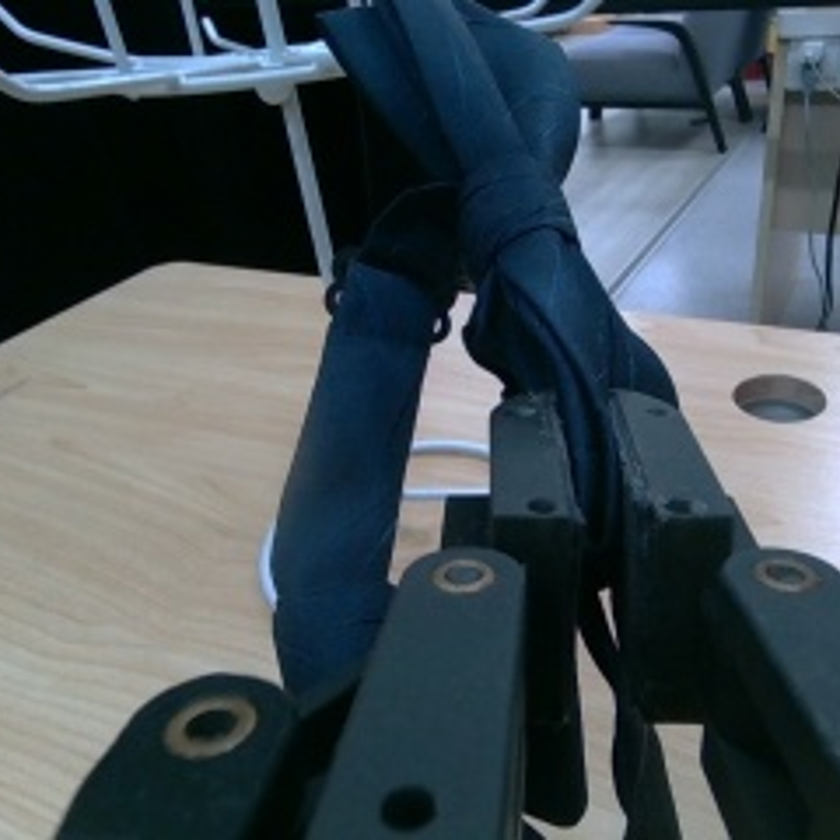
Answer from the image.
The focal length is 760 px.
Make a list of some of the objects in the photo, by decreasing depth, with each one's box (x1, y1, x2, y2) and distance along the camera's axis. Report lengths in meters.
1. gray armchair: [560, 10, 770, 150], 2.917 m
2. black plastic part: [612, 392, 746, 721], 0.095 m
3. black plastic part: [56, 676, 304, 840], 0.067 m
4. black plastic part: [308, 550, 525, 840], 0.066 m

